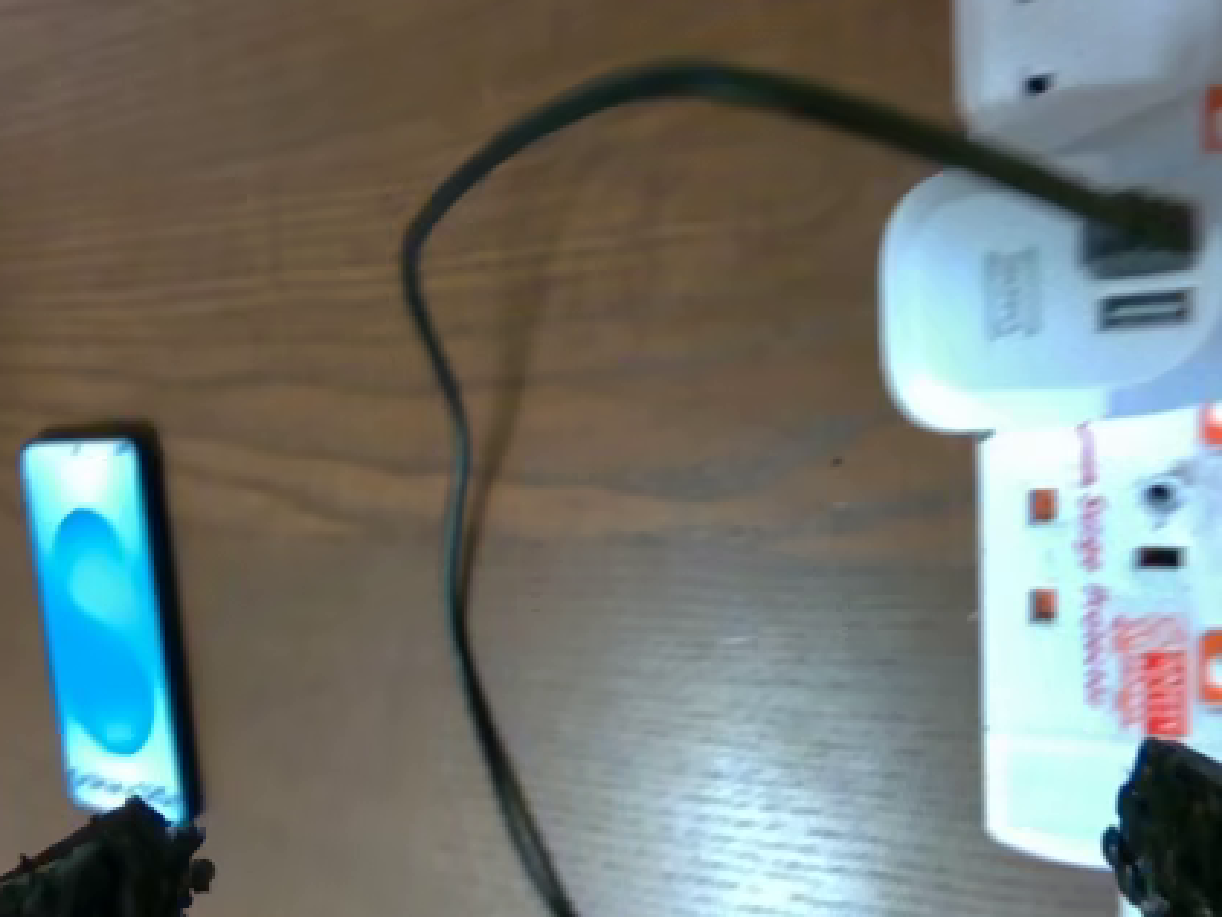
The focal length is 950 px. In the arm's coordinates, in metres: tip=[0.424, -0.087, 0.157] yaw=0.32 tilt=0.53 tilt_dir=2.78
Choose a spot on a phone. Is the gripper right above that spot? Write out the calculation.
Phone: pixel (85, 465)
Where the gripper would land: (879, 583)
Gap right in the image ≈ -0.299 m
Gap up in the image ≈ 0.022 m
Image right, in the arm's axes = (cos(yaw), sin(yaw)) = (cos(0.32), sin(0.32)) = (0.949, 0.315)
Image up, in the arm's axes = (-sin(yaw), cos(yaw)) = (-0.315, 0.949)
Move = gap right × image right + gap up × image up = -0.299 × (0.949, 0.315) + 0.022 × (-0.315, 0.949) = (-0.291, -0.073) m
New position = tip + move = (0.424, -0.087) + (-0.291, -0.073) = (0.133, -0.160) m
Distance to move = √((-0.291)² + (-0.073)²) = 0.300 m
Lined up (within 0.02 m)? 0.300 ≥ 0.02, so no
